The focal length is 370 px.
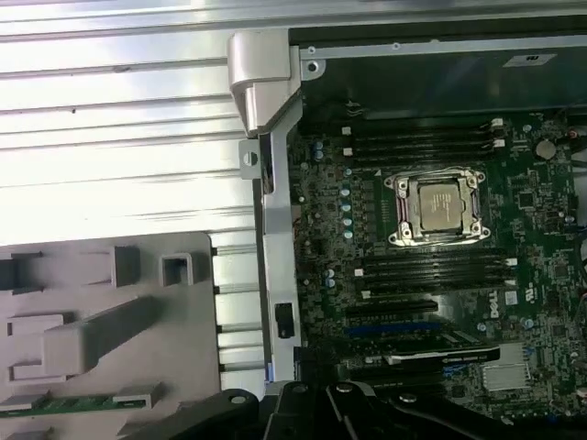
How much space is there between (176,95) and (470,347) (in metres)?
0.362

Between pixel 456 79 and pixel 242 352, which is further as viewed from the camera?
pixel 242 352

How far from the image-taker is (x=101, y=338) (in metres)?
0.250

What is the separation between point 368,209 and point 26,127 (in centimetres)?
36.2

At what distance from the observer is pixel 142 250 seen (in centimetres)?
36.7

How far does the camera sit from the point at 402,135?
0.361m

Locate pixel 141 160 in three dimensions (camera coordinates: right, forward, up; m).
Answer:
(-0.156, 0.375, 0.067)

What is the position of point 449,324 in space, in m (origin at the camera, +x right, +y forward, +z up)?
(0.153, 0.350, -0.097)

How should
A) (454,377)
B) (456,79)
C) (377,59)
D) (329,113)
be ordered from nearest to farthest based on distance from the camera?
(377,59), (456,79), (329,113), (454,377)

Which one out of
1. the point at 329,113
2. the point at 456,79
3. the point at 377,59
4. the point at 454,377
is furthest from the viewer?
the point at 454,377

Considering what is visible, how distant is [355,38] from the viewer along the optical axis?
0.211 metres

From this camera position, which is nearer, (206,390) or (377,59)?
(377,59)

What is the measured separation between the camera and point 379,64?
0.762 feet

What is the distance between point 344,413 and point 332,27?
201 mm

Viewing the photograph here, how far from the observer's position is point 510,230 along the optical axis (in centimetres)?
36.2

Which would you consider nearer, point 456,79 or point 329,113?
point 456,79

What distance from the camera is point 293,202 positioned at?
351mm

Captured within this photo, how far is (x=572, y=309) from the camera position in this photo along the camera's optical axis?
36.0 centimetres

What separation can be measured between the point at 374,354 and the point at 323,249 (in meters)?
0.108

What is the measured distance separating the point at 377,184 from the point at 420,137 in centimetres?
6.4

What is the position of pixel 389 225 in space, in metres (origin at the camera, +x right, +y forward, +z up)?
(0.096, 0.358, 0.000)

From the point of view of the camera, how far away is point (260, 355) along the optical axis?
37.1 cm

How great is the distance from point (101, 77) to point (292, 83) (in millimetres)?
269
